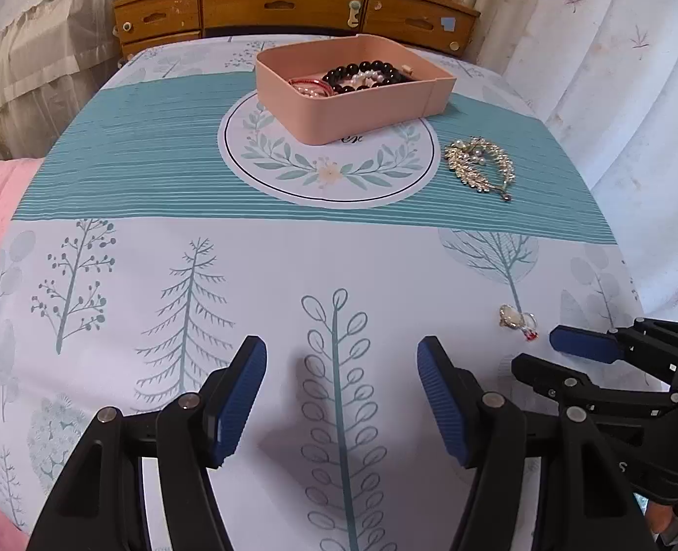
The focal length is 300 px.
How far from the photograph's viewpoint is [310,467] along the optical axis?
129 mm

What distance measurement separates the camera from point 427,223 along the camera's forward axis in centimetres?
20.9

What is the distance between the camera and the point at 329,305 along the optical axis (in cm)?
17.1

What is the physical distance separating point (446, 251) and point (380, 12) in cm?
84.5

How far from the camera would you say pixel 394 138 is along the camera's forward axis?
251 mm

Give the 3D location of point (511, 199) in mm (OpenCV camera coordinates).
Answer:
(158, -67, 237)

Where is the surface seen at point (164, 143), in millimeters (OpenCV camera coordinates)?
(-158, -116, 219)

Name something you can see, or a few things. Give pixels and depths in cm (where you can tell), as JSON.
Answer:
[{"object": "table", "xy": [106, 367], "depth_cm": 13.3}, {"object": "wooden dresser", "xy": [297, 4], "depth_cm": 59.2}, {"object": "pink tray", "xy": [351, 112], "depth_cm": 22.0}, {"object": "black bead bracelet", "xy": [361, 73]}, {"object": "leaf-print white curtain", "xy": [645, 97]}, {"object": "gold leaf necklace", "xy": [481, 169]}]

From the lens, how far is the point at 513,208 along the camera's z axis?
23.3 centimetres

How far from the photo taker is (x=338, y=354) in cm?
15.9

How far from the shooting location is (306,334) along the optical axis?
16.2 centimetres

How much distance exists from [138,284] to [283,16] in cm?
88.7

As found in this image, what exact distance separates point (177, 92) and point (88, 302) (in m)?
0.26

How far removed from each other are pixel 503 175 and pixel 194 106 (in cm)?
31.3

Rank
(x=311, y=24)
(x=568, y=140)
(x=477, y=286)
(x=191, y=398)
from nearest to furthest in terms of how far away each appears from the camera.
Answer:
(x=191, y=398), (x=477, y=286), (x=568, y=140), (x=311, y=24)

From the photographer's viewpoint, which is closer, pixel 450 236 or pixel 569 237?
pixel 450 236

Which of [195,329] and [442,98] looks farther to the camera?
[442,98]

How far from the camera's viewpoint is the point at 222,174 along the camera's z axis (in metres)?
0.21
